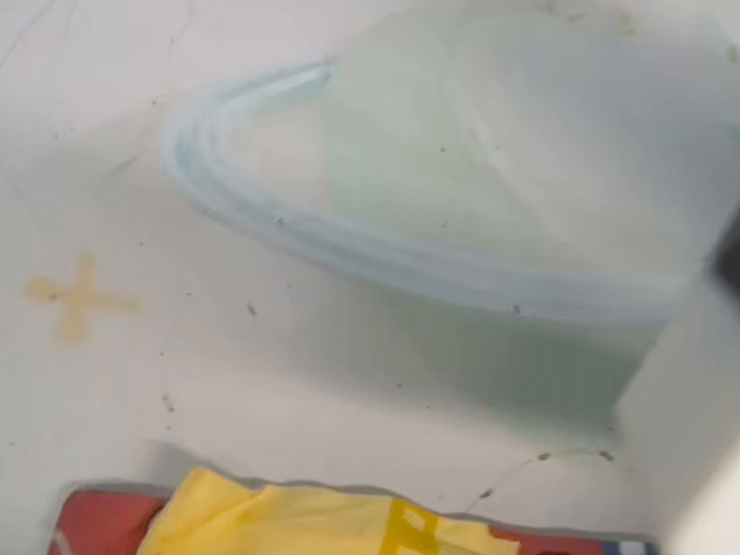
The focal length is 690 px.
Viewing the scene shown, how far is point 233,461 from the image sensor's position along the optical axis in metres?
0.155

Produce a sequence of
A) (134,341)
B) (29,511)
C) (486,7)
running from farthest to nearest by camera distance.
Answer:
(486,7) → (134,341) → (29,511)

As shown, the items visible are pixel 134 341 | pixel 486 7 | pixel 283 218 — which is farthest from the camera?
pixel 486 7

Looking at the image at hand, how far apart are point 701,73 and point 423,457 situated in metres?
0.241

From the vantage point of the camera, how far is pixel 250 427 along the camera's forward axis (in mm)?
161

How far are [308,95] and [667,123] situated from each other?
0.503 ft

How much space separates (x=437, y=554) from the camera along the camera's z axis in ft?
0.486

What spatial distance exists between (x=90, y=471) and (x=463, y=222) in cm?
12.7

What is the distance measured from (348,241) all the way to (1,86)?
0.093m

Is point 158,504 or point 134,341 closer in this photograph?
point 158,504

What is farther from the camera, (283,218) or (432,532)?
(283,218)

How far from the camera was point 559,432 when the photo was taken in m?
0.186

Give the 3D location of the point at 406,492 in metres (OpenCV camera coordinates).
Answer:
(0.009, 0.050, 0.162)

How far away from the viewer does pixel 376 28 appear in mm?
260

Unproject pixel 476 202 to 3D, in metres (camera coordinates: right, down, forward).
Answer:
(0.035, -0.021, 0.227)

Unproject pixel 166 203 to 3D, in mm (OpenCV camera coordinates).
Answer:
(-52, -16, 191)

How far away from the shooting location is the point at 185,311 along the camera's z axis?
17.4 cm

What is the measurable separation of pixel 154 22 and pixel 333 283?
0.094 m

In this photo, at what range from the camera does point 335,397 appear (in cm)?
17.2

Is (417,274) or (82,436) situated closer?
(82,436)

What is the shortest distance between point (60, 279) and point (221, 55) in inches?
3.49

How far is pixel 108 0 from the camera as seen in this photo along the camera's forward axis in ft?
0.741

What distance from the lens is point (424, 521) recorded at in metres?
0.154
